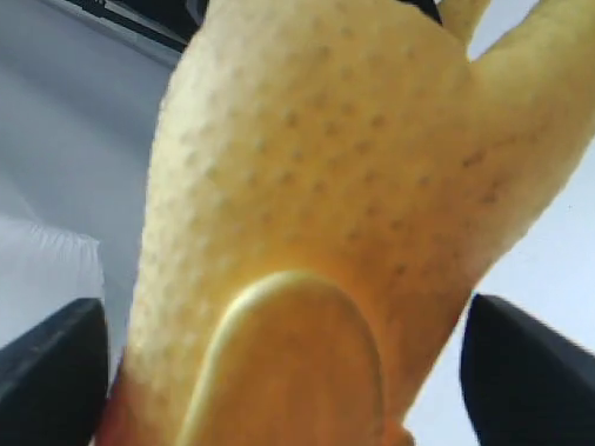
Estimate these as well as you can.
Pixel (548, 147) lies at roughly 0.097 m from the camera.
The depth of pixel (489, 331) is 0.110 m.
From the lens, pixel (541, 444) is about 0.093 m away.
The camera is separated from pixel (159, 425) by 0.093 m.
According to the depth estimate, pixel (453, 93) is 0.095 m from the camera.
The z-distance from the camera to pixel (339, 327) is 0.091 m.
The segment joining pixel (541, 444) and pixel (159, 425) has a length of 0.060 m.
